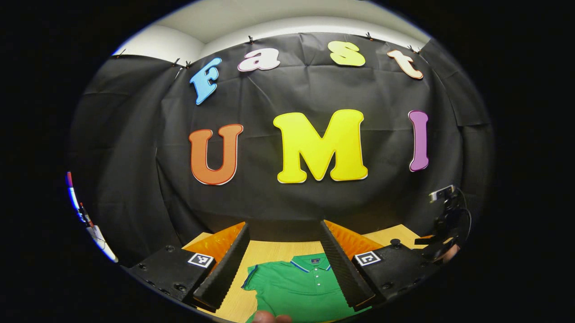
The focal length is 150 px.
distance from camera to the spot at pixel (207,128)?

~58.6 cm

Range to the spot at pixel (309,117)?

~53.6 cm

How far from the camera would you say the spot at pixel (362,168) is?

~50.4 cm

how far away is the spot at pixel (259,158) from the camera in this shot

~55.6 cm

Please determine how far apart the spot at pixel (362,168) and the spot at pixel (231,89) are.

~71.0 cm

